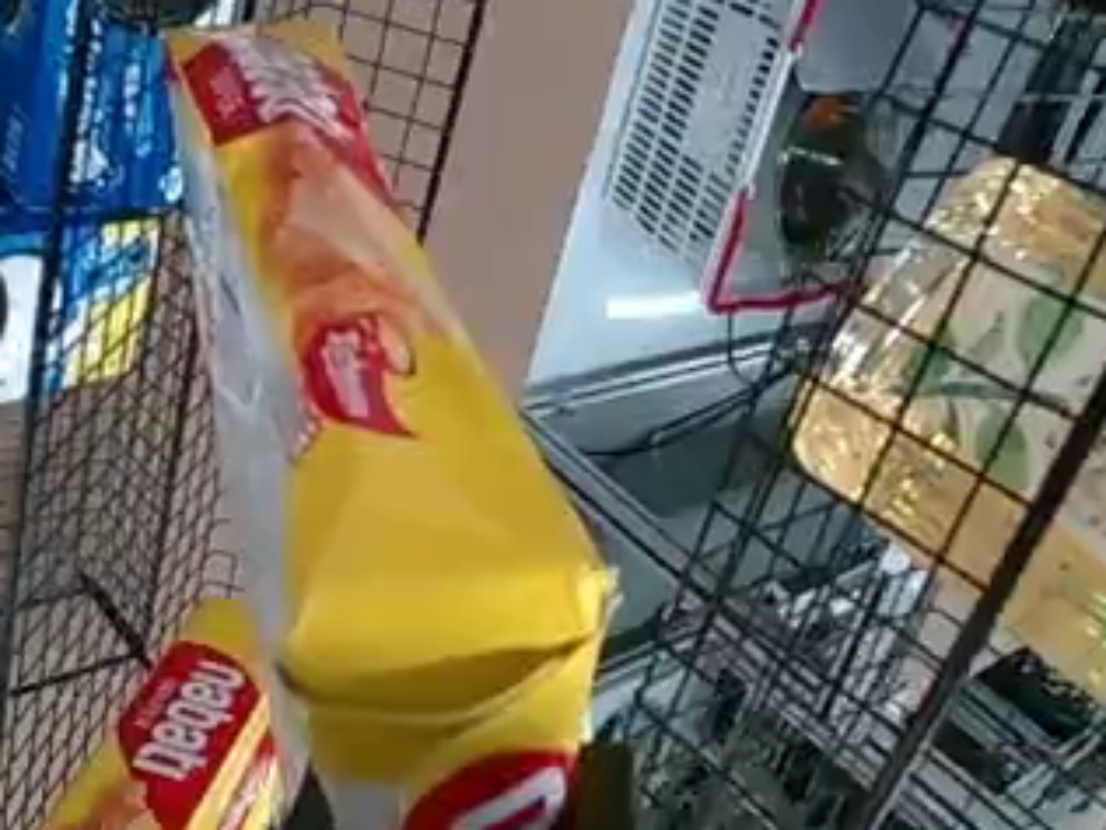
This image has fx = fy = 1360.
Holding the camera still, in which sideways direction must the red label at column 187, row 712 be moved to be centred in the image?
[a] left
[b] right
[b] right
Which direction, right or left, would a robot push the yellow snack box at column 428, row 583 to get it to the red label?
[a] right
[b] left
[b] left
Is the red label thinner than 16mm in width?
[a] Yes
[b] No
[b] No
